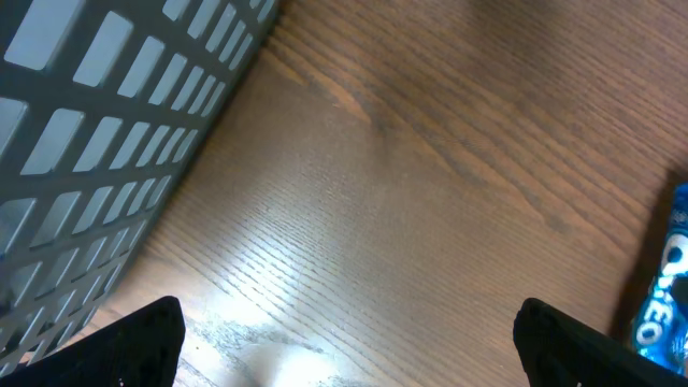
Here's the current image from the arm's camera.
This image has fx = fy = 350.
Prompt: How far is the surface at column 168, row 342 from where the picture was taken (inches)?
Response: Depth: 3.7 inches.

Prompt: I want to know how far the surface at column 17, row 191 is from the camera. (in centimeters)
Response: Somewhere near 11.6 centimeters.

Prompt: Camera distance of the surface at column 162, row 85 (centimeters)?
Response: 16.0 centimeters.

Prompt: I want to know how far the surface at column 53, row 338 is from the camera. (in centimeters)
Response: It's about 21.6 centimeters away.

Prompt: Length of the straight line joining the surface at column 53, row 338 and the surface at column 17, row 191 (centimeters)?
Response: Estimated: 15.3 centimeters.

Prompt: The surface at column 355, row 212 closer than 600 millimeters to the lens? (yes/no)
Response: Yes.

